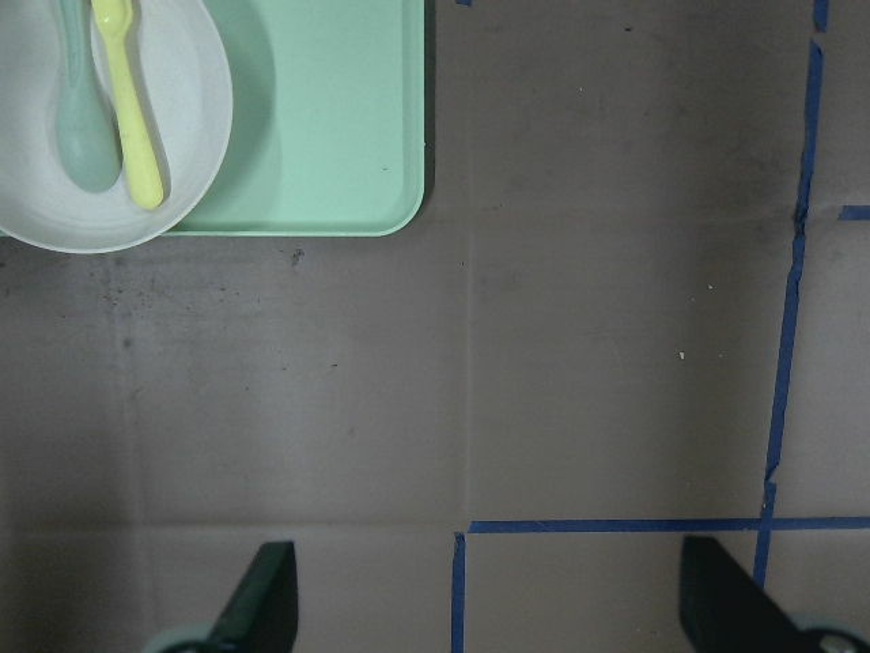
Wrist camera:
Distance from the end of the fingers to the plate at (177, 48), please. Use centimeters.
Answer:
38.9 cm
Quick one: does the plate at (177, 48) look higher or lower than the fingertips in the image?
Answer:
higher
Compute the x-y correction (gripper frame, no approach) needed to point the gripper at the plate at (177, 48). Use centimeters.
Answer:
left 18.3 cm / up 21.3 cm
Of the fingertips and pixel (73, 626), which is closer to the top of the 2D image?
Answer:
the fingertips
